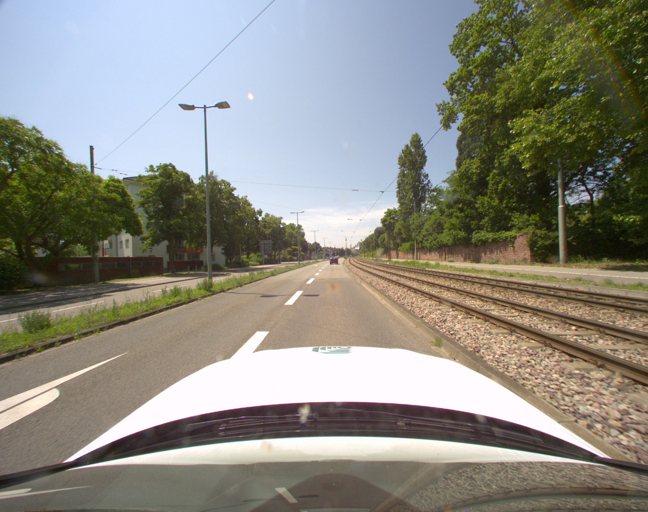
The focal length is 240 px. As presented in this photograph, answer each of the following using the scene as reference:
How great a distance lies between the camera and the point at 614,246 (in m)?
16.3

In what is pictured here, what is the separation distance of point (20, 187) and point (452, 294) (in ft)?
76.9

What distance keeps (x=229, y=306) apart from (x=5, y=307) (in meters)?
9.81

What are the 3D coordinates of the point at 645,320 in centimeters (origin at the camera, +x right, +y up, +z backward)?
(586, -120, -448)

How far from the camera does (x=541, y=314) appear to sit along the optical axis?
532 centimetres

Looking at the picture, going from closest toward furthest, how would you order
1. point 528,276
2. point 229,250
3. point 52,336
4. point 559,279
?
point 52,336, point 559,279, point 528,276, point 229,250

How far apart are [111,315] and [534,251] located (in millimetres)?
22573

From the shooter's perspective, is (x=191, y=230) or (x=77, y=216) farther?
(x=191, y=230)

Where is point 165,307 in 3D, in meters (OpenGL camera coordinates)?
(-5.05, -1.62, -7.50)

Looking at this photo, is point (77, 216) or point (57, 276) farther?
point (57, 276)

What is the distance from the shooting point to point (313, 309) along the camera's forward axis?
23.4 ft

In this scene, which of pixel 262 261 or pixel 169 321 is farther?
pixel 262 261

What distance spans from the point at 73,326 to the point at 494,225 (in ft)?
84.8

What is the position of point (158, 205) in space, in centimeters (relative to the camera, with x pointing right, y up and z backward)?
(-1747, 501, -2486)

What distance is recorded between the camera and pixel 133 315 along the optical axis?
6308 mm

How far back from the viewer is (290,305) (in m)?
7.66

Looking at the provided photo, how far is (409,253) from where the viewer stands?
4943cm

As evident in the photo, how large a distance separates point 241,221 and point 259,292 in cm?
2837

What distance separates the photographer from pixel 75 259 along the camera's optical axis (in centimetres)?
1975

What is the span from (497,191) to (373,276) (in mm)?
14619

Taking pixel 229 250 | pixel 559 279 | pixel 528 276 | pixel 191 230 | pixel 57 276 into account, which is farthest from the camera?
pixel 229 250

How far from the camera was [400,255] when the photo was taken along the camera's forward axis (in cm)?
5825

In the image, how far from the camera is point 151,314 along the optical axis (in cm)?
669
